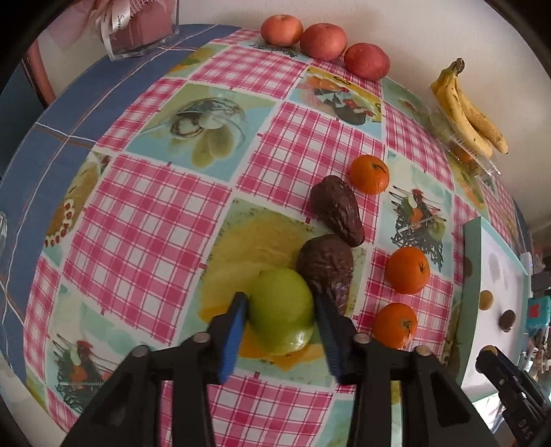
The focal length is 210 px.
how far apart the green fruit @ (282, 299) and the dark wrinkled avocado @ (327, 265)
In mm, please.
About 36 millimetres.
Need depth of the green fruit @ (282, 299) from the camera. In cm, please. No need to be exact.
About 11 centimetres.
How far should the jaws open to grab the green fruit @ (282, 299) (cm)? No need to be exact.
About 4 centimetres.
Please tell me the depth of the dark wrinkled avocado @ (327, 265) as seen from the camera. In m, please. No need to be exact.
About 0.12 metres.
